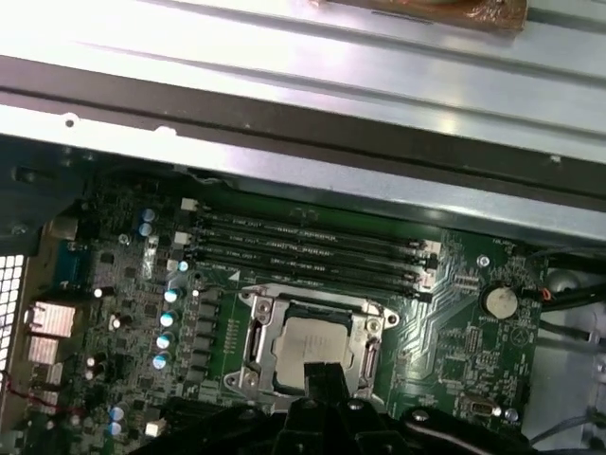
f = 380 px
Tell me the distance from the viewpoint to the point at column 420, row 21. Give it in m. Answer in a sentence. The range from the camera to the point at column 420, row 21 is 0.263 m.
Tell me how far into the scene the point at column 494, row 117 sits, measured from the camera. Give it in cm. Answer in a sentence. Relative to the camera, the point at column 494, row 117 sits at a depth of 26.7 cm.
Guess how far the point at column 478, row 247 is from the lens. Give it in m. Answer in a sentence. Along the camera's viewing axis, the point at column 478, row 247 is 0.241 m out.
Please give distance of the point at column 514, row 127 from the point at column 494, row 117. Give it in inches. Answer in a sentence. Taking depth into account, the point at column 514, row 127 and the point at column 494, row 117 are 0.7 in apart.
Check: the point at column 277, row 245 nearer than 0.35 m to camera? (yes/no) yes
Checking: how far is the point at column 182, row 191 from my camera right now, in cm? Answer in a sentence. Relative to the camera, the point at column 182, row 191 sits at a depth of 23.8 cm.
